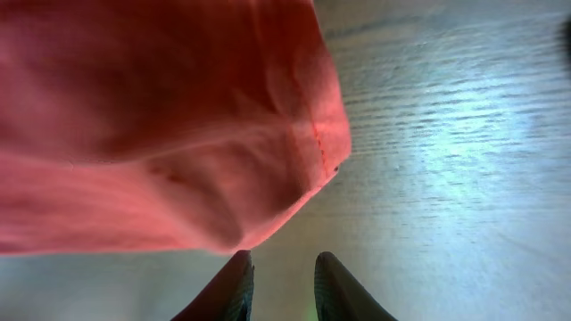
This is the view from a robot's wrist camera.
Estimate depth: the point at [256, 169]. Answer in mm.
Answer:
108
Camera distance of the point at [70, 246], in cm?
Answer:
16.8
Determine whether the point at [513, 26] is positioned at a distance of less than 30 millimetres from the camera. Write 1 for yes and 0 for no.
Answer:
0
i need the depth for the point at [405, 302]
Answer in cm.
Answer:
16.8
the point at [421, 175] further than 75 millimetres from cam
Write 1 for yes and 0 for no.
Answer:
1
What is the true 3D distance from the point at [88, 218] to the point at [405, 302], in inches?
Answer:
7.1
